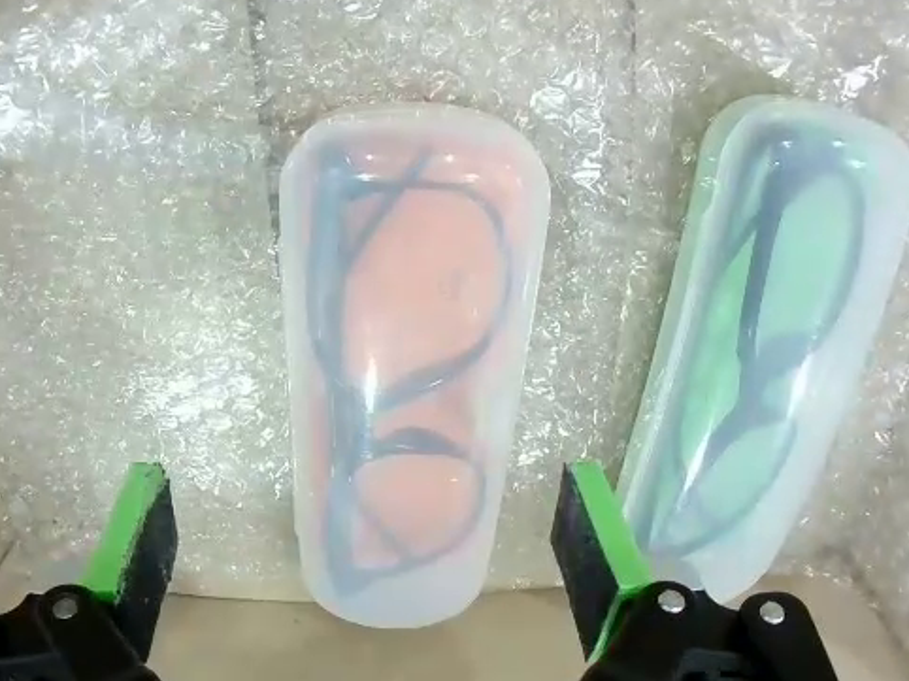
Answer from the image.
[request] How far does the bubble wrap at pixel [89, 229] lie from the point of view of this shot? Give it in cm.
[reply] Around 18.2 centimeters.
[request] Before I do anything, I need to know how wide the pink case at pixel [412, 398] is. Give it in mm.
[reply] Approximately 67 millimeters.
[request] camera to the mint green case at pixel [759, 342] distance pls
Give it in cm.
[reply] 16.2 centimeters or so.
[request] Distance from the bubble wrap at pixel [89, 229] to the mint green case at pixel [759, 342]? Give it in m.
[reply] Roughly 0.187 meters.
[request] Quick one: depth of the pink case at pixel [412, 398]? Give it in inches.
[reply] It's roughly 7.3 inches from the lens.
